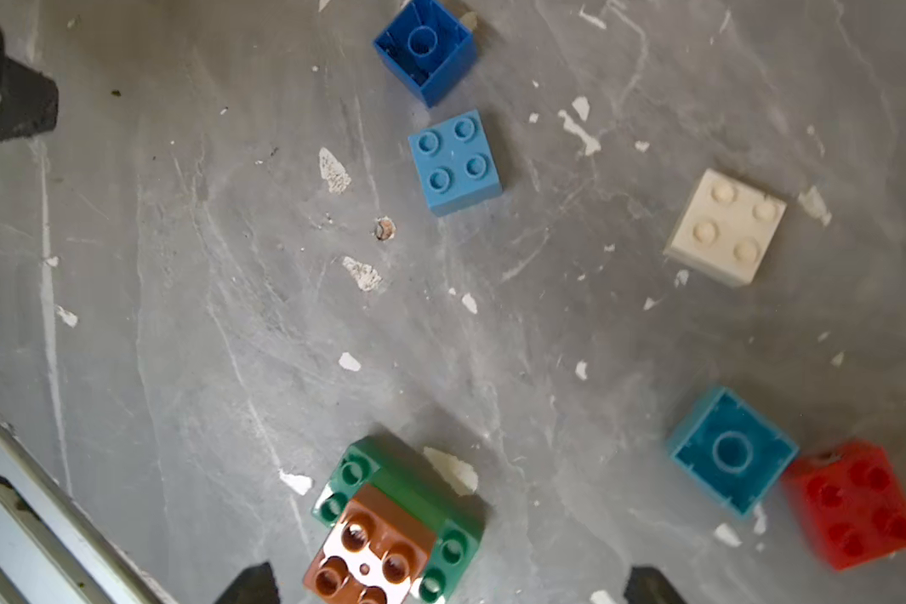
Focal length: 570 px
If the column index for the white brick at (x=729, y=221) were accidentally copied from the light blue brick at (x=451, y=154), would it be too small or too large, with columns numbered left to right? too small
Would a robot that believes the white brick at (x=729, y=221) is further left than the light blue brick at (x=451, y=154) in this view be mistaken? yes
